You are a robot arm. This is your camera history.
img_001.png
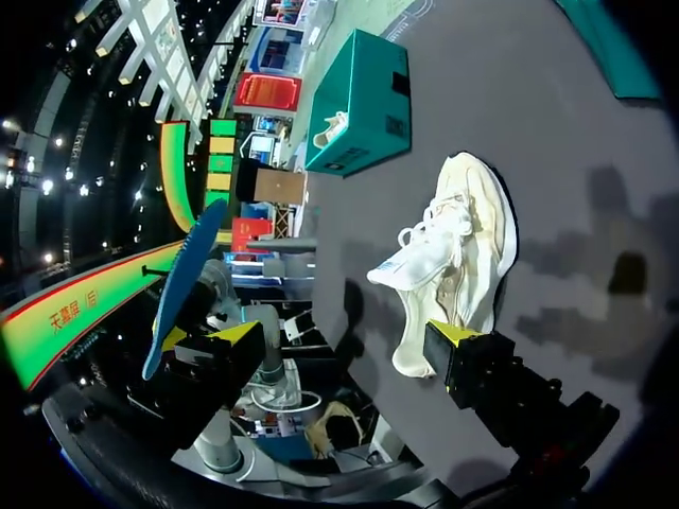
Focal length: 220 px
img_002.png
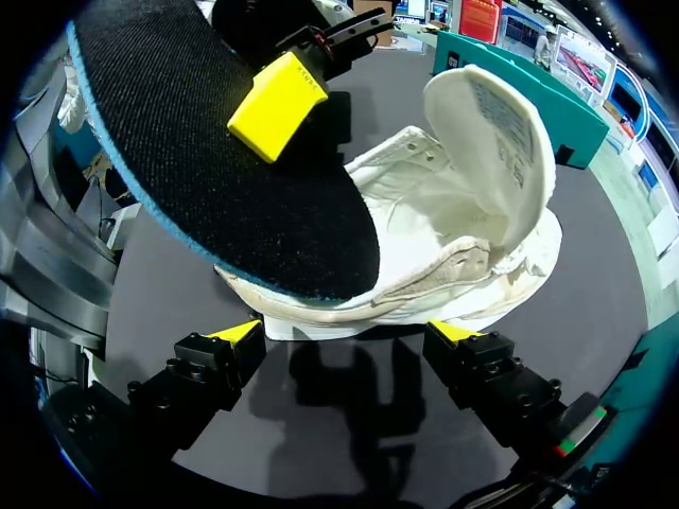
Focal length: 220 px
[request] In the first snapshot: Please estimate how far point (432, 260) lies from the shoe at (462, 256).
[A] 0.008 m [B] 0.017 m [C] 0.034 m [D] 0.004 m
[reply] C
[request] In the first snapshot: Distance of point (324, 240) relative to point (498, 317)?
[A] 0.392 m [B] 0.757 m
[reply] B
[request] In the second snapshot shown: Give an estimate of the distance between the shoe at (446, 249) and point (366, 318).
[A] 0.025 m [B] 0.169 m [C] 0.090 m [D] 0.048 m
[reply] D
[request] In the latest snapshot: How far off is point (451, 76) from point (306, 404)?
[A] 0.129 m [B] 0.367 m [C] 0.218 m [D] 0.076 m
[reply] C
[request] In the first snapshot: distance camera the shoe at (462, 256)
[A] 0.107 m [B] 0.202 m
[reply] B
